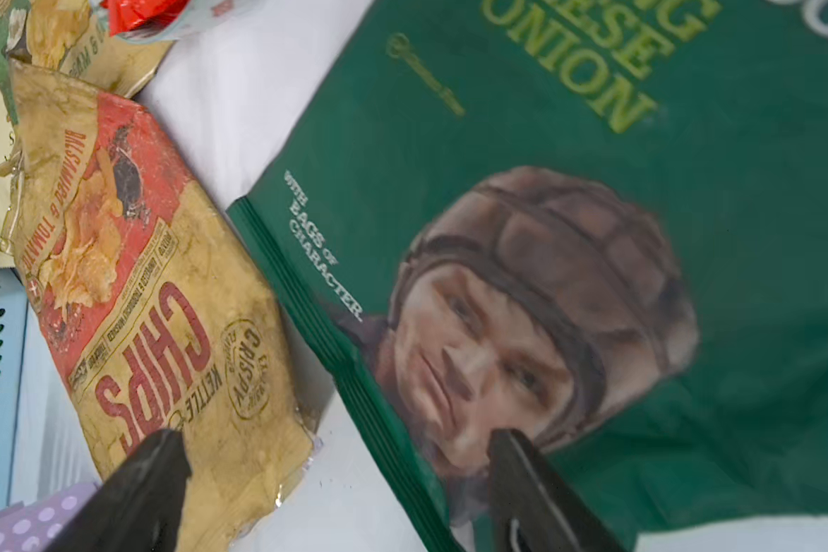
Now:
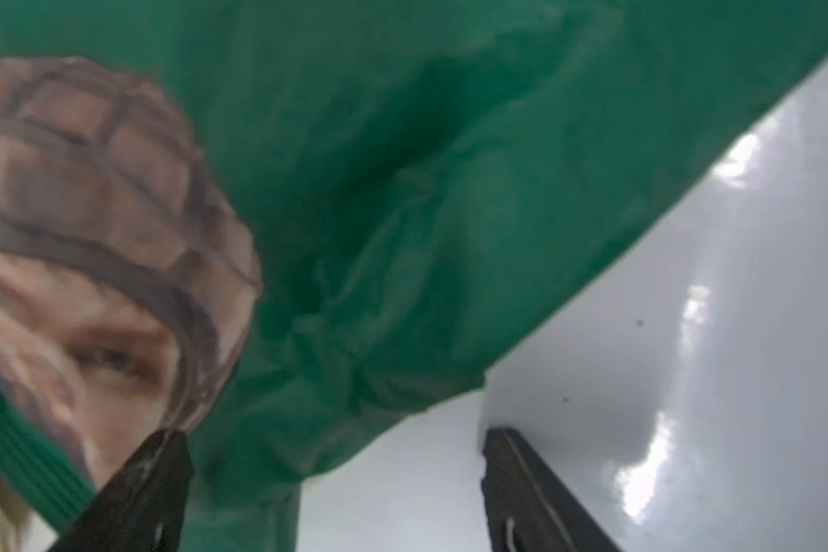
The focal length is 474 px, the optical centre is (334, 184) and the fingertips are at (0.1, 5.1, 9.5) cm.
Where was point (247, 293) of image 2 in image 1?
[651, 372]
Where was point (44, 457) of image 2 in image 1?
[382, 420]
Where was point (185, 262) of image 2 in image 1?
[615, 335]
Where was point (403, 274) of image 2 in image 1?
out of view
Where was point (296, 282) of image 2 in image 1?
[708, 380]
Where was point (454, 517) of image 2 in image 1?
out of view
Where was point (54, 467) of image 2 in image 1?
[385, 431]
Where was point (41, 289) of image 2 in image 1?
[497, 313]
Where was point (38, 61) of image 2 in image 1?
[569, 177]
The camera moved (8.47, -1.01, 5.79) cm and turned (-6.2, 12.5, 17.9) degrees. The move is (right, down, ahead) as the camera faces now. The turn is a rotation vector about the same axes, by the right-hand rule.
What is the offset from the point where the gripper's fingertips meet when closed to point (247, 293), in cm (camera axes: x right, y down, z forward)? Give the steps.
Match in image 1: (651, 372)
Lens distortion: small
With the camera's turn undone = (651, 372) rotated by (6.2, -12.5, -17.9) degrees = (542, 222)
Shift in x = 542 − 247 = 295 px
Pixels from centre = 542 − 334 = 208 px
Depth = (focal length × move right − pixels from centre × move ahead) ÷ shift = (474 × 8.47 − 208 × 5.79) ÷ 295 = (4014.78 − 1204.32) ÷ 295 = 2810.46 ÷ 295 = 9.5 cm
Right of the camera ≈ -1.8 cm
Down from the camera ≈ 2.0 cm
From the fingertips = (right, down, depth) − fingertips = (-1.8, 2.0, 9.5) − (0.1, 5.1, 9.5) = (-1.9, -3.1, 0.0) cm
If I closed now, would that point be between the fingertips? no
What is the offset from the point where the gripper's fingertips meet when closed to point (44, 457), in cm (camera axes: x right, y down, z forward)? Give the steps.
Match in image 1: (382, 420)
Lens distortion: small
With the camera's turn undone = (382, 420) rotated by (6.2, -12.5, -17.9) degrees = (339, 348)
Shift in x = 339 − 44 = 295 px
Pixels from centre = 339 − 334 = 5 px
Depth = (focal length × move right − pixels from centre × move ahead) ÷ shift = (474 × 8.47 − 5 × 5.79) ÷ 295 = (4014.78 − 28.95) ÷ 295 = 3985.83 ÷ 295 = 13.5 cm
Right of the camera ≈ -8.3 cm
Down from the camera ≈ 7.3 cm
From the fingertips = (right, down, depth) − fingertips = (-8.3, 7.3, 13.5) − (0.1, 5.1, 9.5) = (-8.4, 2.2, 4.0) cm
If I closed now, would that point be between the fingertips? no
